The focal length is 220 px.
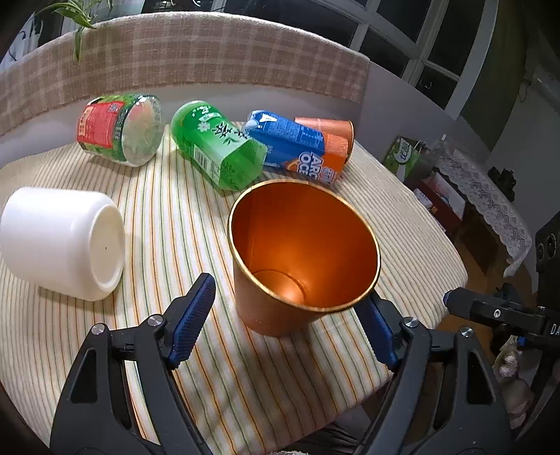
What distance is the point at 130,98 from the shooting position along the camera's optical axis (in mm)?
153

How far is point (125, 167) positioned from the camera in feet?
0.659

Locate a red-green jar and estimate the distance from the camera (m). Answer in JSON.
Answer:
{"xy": [122, 130], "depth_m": 0.151}

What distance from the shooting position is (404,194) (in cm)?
32.4

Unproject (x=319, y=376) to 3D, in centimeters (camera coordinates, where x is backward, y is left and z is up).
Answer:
(-11.9, -2.7, -10.7)

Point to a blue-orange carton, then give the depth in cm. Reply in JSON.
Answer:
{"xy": [294, 151], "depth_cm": 23.2}

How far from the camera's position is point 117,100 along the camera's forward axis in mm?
149

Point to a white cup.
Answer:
[63,241]

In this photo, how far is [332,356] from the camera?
0.131 m

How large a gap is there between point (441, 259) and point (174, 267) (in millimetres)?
325

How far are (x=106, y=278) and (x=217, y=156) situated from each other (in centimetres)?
13.5

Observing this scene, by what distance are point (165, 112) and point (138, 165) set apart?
167mm

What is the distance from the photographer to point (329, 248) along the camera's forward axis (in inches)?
5.12

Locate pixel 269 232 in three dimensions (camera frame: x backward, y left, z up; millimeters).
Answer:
(-135, 7, -7)

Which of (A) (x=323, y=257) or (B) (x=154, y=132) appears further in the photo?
(B) (x=154, y=132)

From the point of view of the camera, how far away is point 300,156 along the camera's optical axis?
23.6 centimetres

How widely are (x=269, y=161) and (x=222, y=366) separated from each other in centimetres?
21.2

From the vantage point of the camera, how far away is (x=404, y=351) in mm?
59

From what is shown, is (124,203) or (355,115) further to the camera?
(355,115)

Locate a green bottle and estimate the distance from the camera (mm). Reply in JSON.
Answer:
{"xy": [216, 151], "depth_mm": 182}

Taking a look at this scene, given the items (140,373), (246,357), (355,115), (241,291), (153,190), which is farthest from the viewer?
(355,115)
